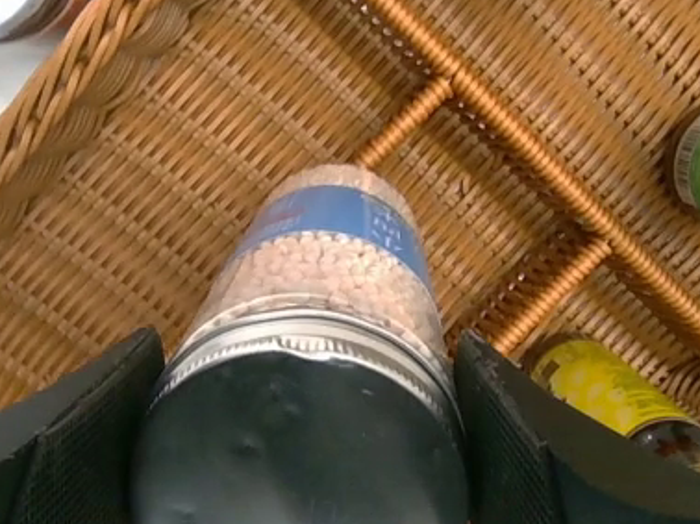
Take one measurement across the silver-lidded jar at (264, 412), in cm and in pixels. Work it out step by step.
Physical span ~ 5.2 cm
Endpoints: (141, 436), (450, 377)
Span in the image = sqrt((450 - 141)**2 + (436 - 377)**2) = 315 px
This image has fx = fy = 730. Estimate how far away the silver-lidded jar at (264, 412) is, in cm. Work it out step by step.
Depth = focal length * physical span / span in the image = 730 * 5.2 / 315 = 12.1 cm
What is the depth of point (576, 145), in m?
0.31
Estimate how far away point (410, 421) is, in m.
0.11
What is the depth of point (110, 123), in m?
0.31
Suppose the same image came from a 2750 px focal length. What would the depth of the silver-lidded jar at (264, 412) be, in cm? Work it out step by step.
Depth = focal length * physical span / span in the image = 2750 * 5.2 / 315 = 45.4 cm
